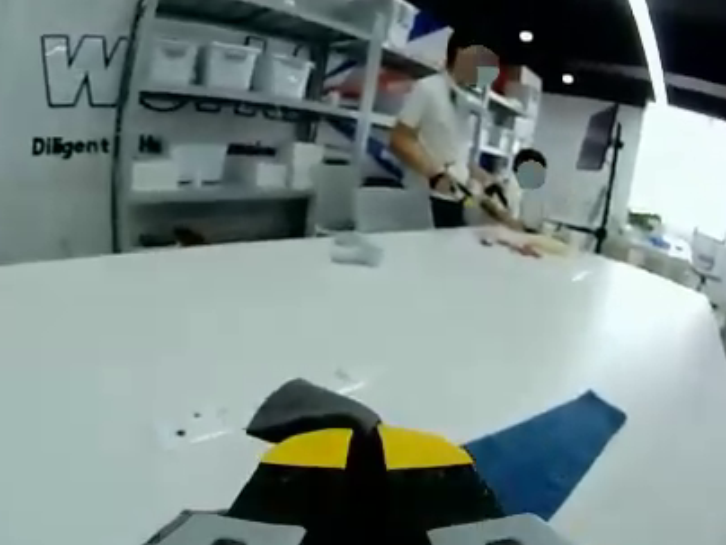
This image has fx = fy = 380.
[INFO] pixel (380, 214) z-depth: 1418 mm
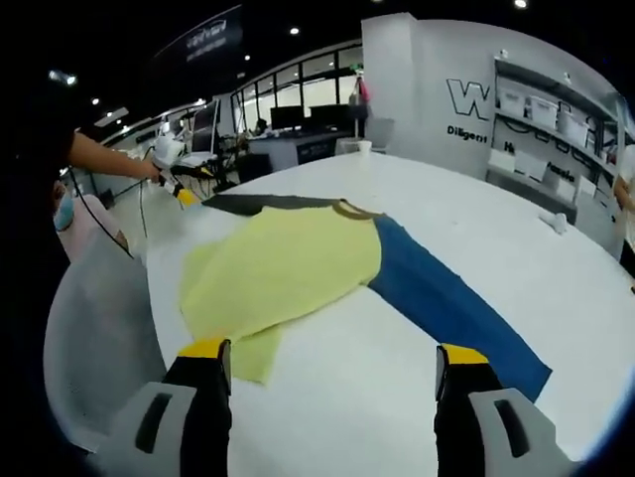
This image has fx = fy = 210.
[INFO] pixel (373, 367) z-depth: 198 mm
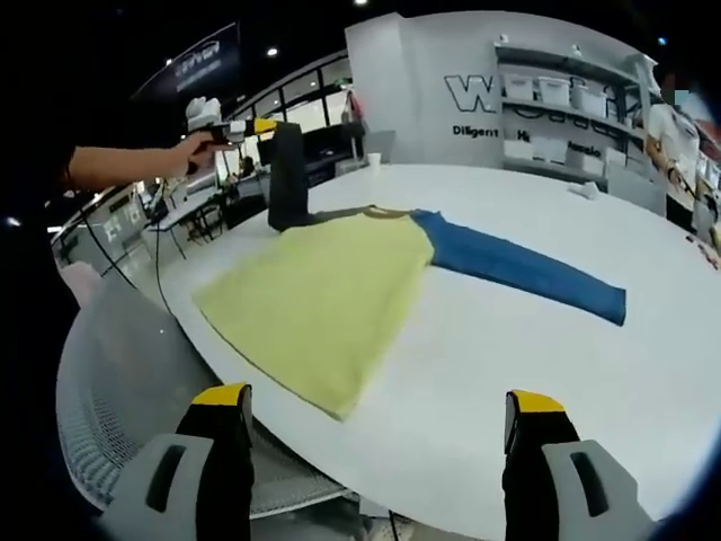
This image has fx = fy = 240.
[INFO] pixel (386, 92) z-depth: 2055 mm
